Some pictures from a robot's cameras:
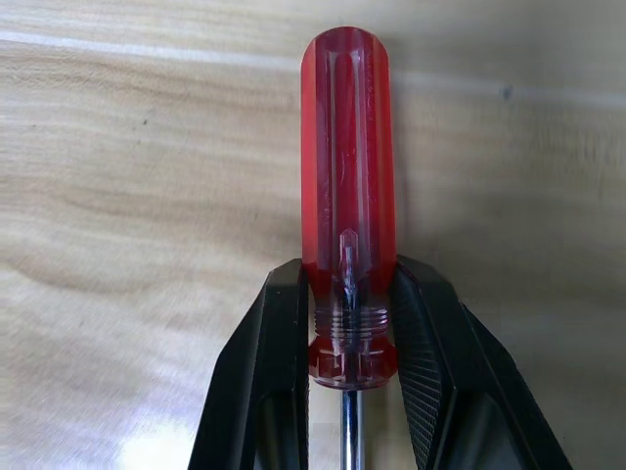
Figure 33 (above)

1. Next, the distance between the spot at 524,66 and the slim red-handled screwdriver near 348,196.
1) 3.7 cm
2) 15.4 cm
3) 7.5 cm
3
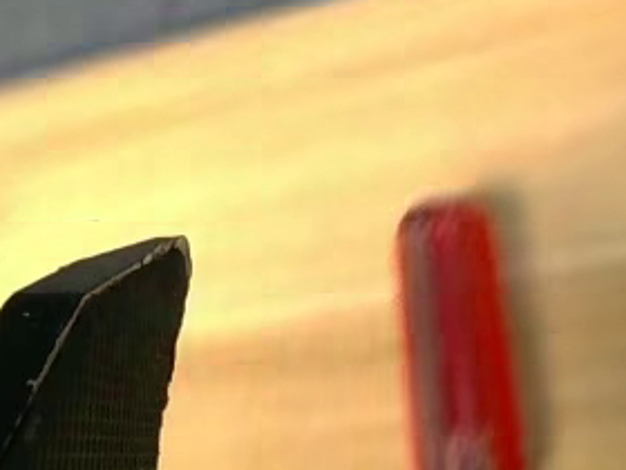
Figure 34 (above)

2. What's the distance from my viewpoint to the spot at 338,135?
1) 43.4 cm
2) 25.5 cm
2
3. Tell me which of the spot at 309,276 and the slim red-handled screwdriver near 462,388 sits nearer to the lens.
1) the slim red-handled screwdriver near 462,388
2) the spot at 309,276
1
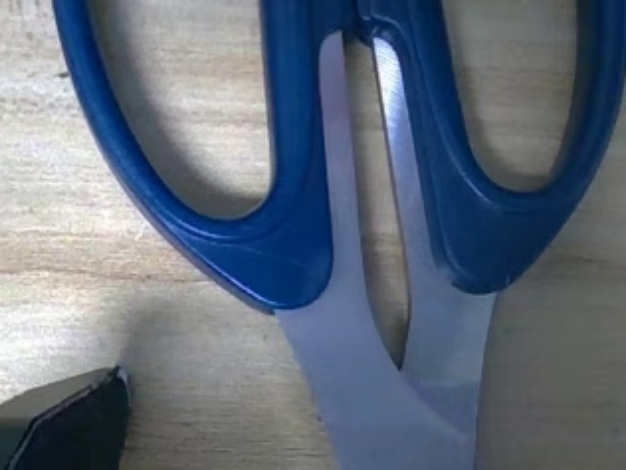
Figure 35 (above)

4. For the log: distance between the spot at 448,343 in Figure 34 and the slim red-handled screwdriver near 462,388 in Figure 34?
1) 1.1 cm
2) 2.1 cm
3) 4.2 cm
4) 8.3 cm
1
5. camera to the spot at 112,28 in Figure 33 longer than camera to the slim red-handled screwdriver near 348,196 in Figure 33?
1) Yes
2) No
1
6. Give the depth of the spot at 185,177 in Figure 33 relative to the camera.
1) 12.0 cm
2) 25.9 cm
1
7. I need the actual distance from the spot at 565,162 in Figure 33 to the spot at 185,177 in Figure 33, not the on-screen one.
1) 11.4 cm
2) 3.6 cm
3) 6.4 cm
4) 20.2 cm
1
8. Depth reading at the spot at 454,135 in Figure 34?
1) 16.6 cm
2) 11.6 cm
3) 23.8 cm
3
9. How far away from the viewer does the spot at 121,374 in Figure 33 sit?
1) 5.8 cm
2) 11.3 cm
2
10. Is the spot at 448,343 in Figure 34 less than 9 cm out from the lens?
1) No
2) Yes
1
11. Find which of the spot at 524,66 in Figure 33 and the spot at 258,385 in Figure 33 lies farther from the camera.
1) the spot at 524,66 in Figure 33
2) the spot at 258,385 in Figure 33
1
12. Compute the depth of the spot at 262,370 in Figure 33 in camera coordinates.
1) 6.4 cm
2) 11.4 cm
1
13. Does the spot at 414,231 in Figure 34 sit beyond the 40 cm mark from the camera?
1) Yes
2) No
2
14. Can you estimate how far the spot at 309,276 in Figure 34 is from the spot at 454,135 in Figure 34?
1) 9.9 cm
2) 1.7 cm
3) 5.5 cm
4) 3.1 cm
3
